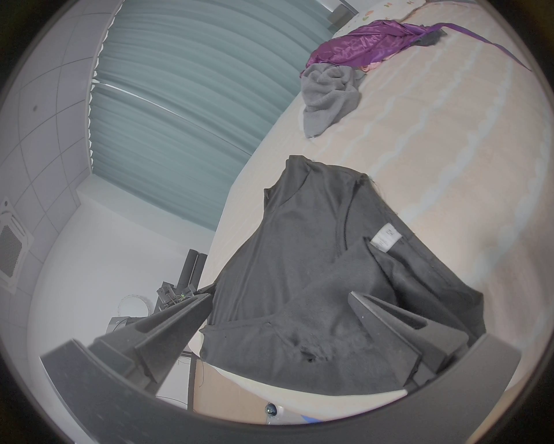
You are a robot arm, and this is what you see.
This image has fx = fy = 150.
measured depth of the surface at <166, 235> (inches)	81
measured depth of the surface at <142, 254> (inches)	68
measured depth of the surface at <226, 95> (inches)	45
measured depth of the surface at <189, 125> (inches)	52
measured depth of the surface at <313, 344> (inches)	5
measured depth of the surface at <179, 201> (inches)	85
